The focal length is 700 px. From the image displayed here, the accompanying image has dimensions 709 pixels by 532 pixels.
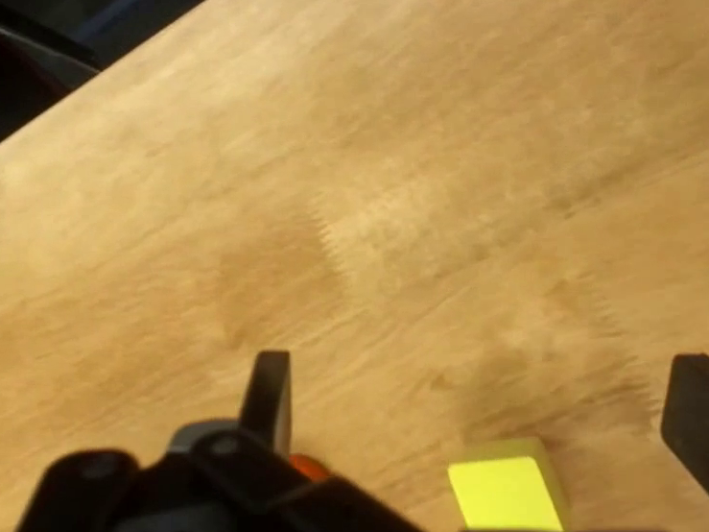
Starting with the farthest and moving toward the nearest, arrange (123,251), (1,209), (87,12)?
(87,12) > (1,209) > (123,251)

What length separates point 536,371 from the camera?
250 mm

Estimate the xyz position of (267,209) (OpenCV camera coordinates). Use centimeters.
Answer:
(-3.5, -2.3, 28.6)

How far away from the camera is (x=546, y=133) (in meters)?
0.25

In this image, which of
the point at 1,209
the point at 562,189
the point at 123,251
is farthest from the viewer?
the point at 1,209

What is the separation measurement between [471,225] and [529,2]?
8.1 cm

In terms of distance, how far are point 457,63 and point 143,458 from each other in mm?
207

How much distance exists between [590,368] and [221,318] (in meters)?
0.15

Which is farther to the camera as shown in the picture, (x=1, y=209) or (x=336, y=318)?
(x=1, y=209)

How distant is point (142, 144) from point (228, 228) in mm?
56

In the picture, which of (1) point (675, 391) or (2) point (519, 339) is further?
(2) point (519, 339)

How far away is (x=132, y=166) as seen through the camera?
307 mm

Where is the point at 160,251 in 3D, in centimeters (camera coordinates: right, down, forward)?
(-8.3, -0.6, 30.1)

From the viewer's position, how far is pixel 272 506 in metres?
0.09

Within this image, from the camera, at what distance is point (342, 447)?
0.27 meters

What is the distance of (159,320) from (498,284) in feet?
0.47

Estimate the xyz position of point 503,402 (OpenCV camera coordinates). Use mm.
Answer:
(54, 49, 253)

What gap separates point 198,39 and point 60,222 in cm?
10.3

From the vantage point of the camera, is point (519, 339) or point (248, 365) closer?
point (519, 339)

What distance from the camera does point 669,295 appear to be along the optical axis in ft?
0.78

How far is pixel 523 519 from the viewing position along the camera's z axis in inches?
8.50

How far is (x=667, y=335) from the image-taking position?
236 millimetres

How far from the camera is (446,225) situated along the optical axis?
262 mm
